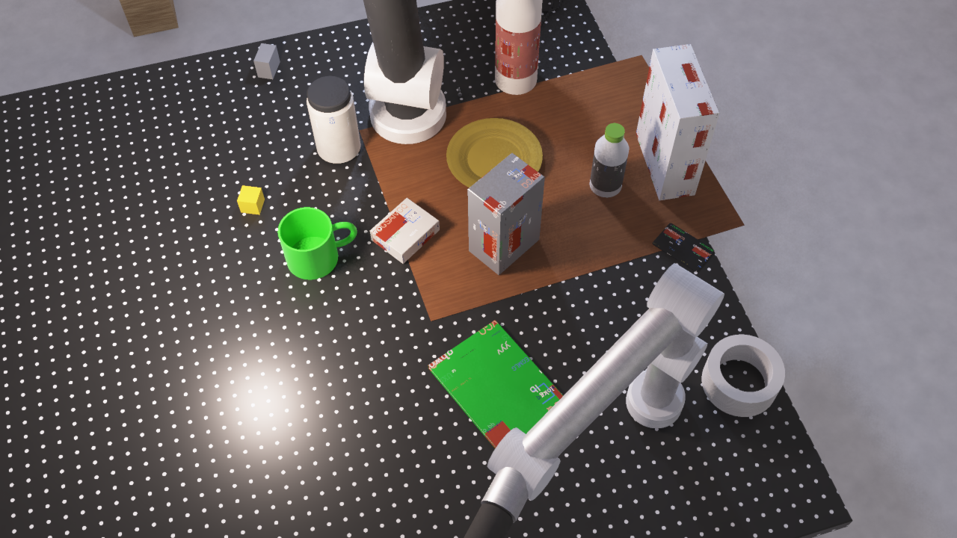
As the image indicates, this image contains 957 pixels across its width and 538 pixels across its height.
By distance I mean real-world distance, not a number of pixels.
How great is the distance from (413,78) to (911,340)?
148.6cm

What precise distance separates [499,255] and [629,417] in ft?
1.024

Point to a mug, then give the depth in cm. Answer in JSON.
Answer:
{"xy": [310, 235], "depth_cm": 161.5}

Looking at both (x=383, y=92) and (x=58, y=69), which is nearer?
(x=383, y=92)

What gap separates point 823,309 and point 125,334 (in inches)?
66.10

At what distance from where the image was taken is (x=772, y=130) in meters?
2.776

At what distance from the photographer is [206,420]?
145.1 centimetres

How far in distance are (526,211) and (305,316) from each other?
0.377 meters

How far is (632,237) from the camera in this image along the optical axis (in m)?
1.620

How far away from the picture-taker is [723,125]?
278.7 centimetres

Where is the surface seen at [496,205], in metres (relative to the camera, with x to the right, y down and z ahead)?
(0.025, -0.091, 1.449)

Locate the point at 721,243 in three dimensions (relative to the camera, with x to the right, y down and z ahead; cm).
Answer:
(62.6, -6.6, 257.5)

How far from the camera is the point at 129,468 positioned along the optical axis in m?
1.411

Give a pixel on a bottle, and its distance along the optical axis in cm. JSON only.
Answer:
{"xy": [609, 162], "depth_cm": 158.5}

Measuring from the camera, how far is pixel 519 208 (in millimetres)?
1477

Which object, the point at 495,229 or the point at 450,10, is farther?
the point at 450,10

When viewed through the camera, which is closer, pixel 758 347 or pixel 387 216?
pixel 758 347

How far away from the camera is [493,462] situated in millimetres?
1231

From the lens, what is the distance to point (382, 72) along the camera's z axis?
1625 millimetres
